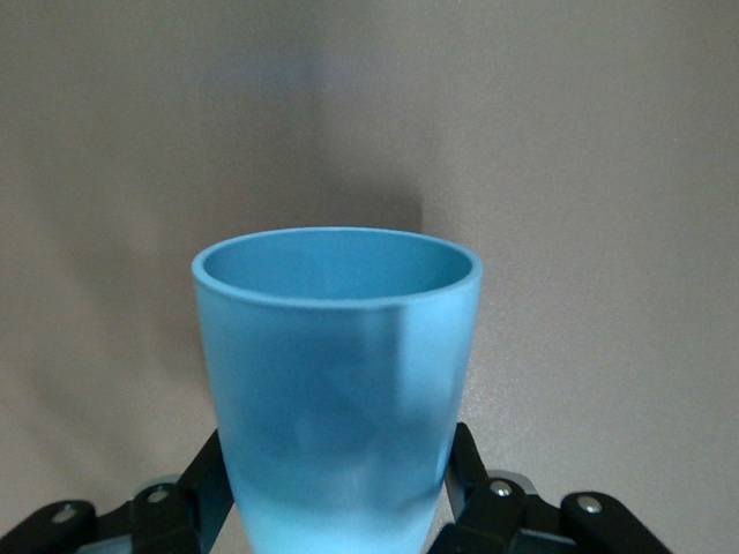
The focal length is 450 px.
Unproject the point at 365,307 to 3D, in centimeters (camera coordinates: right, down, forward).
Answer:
(-0.1, 0.6, 9.5)

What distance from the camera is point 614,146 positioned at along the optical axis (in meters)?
0.171

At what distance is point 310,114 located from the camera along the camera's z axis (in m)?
0.164

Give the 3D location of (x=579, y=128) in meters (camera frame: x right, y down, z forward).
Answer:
(0.079, -0.057, 0.169)

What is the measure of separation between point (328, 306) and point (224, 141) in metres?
0.102

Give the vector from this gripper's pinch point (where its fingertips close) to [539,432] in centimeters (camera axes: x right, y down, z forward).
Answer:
(8.1, 0.5, 2.4)

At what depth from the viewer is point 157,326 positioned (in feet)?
0.571

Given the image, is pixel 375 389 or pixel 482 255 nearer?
pixel 375 389

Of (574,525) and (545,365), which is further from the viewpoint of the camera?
(545,365)

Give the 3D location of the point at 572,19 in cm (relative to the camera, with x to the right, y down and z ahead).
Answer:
(7.3, -9.6, 16.3)

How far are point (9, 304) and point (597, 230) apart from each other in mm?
231

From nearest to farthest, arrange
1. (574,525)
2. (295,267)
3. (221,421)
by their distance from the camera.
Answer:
(574,525) < (221,421) < (295,267)

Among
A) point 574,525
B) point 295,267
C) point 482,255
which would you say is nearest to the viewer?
point 574,525

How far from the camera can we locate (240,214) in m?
0.169

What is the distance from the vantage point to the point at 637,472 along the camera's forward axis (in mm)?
192

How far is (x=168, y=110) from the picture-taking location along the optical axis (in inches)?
6.40

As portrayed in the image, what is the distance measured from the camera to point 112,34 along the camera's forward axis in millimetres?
158

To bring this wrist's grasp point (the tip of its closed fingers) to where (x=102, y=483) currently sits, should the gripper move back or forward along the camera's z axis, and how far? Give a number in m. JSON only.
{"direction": "forward", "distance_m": 0.019}

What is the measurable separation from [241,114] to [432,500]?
5.70 inches

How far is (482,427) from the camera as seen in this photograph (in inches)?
7.33

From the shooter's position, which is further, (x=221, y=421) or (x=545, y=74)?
(x=545, y=74)

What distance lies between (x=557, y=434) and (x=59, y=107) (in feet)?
0.763

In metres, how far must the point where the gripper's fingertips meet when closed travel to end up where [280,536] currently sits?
0.048

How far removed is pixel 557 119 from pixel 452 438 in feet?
0.403

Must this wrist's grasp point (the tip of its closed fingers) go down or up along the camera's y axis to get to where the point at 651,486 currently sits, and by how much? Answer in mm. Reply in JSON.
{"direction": "down", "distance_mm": 31}

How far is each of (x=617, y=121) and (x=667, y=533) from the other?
18.0cm

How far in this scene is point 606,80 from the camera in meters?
0.167
